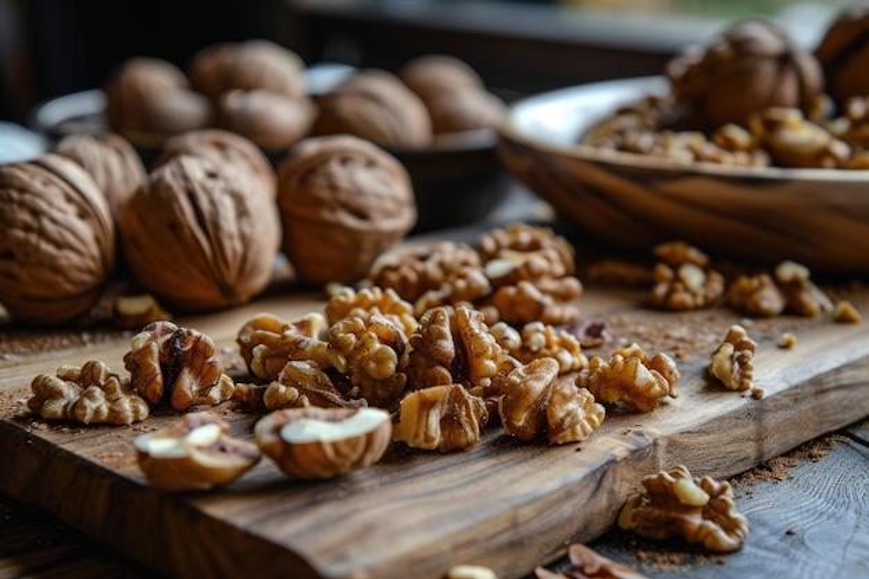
distance camera the shelled walnut half @ (686, 511)
34.9 cm.
How far away from the viewer does the whole walnut in shell @ (200, 235) sit?
43.5 cm.
Seen from the camera, which is farther off, the surface at (805, 331) or the nut shell fragment @ (324, 439)?
The surface at (805, 331).
I'd like the distance from the camera to the surface at (133, 400).
37.2 cm.
